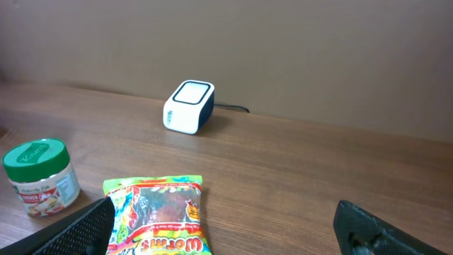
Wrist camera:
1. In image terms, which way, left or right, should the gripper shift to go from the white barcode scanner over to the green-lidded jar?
left
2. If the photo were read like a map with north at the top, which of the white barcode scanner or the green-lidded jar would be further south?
the green-lidded jar
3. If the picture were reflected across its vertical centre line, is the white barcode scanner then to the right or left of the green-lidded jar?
left
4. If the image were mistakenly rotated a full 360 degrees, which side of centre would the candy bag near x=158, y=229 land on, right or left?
left
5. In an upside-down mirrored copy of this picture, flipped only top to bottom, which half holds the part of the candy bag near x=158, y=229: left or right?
left
